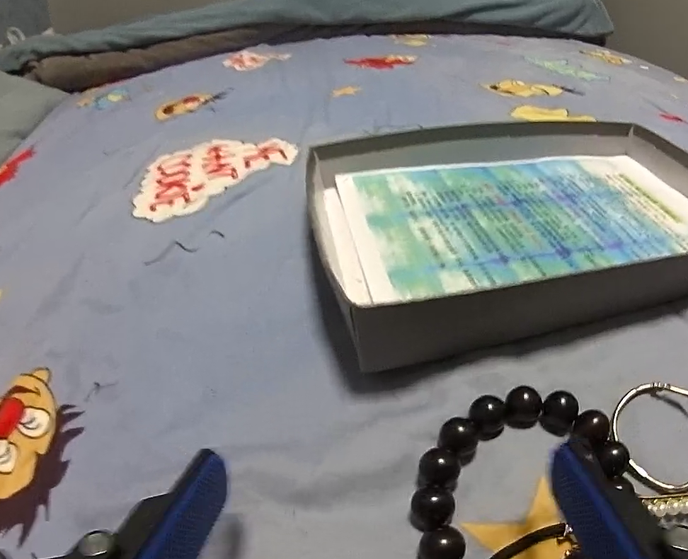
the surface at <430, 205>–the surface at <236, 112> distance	352 mm.
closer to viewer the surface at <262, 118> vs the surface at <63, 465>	The surface at <63, 465>.
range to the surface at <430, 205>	286 mm.
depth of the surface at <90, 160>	467 mm.
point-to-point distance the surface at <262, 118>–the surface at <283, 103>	64 mm.
